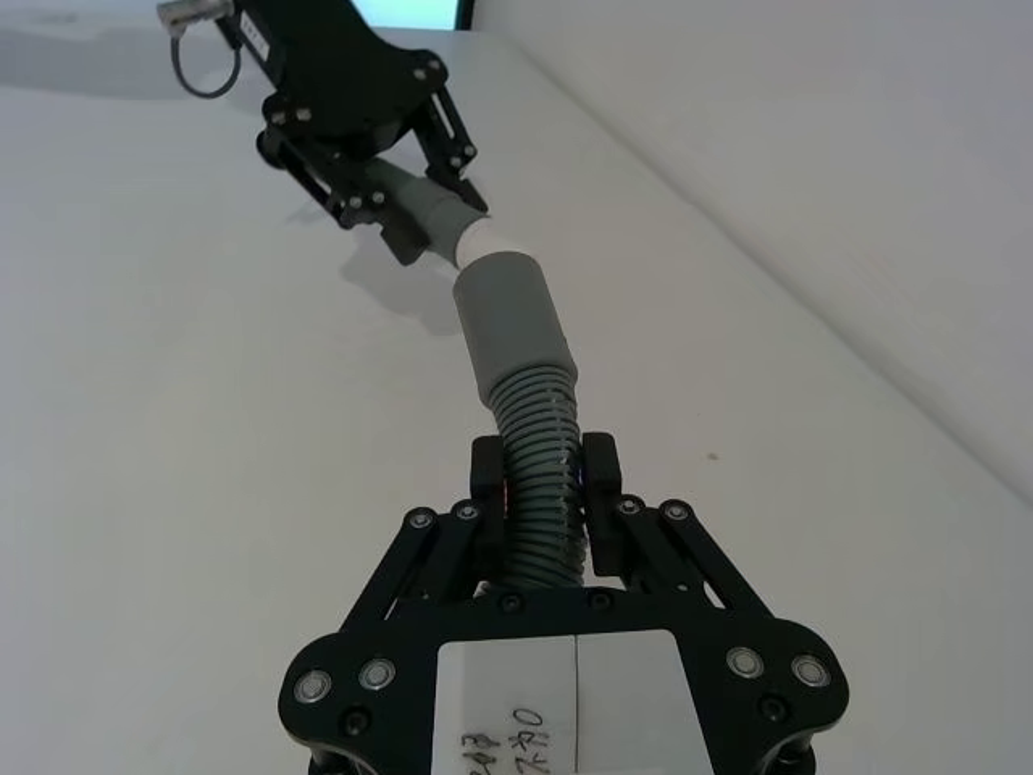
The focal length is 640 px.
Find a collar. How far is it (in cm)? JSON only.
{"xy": [512, 328], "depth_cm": 17.5}
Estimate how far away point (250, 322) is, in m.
0.35
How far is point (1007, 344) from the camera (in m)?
0.33
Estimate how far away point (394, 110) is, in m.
0.25
